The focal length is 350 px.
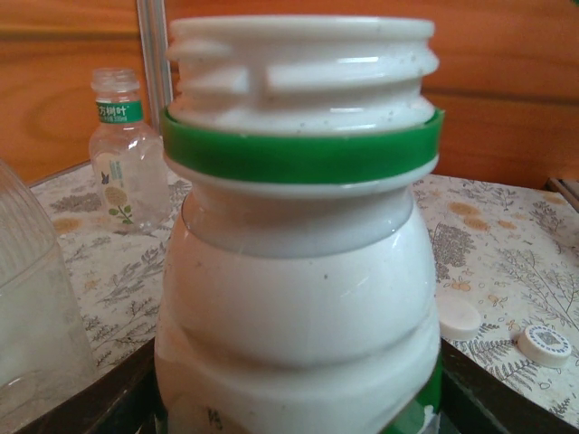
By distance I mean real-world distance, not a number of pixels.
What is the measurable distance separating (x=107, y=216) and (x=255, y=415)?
1.194 feet

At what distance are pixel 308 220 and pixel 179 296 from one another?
0.027 meters

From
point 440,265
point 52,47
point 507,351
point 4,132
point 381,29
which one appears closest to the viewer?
point 381,29

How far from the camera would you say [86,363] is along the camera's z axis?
6.81 inches

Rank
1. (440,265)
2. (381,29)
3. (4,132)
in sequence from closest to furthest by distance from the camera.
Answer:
(381,29)
(440,265)
(4,132)

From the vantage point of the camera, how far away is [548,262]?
0.360 meters

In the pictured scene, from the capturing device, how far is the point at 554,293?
316 millimetres

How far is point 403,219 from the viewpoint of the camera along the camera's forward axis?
0.063 metres

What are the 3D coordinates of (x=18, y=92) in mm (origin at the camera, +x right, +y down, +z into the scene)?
(-375, -170, 482)

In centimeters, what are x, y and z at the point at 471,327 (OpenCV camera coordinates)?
(13.5, 8.3, 26.1)

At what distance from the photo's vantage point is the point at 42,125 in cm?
52.3

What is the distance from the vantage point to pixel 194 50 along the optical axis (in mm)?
53

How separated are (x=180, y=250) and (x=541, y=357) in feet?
0.921

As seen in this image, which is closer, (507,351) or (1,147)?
(507,351)

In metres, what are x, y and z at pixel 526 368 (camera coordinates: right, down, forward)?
(0.164, 0.105, 0.241)

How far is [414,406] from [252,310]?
0.118ft

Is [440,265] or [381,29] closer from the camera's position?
[381,29]

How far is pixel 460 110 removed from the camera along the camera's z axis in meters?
0.571

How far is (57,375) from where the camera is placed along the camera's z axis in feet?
0.492

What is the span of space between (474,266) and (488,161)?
0.320 metres

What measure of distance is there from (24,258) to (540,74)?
0.654 m

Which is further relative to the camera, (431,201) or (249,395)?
(431,201)

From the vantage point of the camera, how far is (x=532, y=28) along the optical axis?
1.641 feet
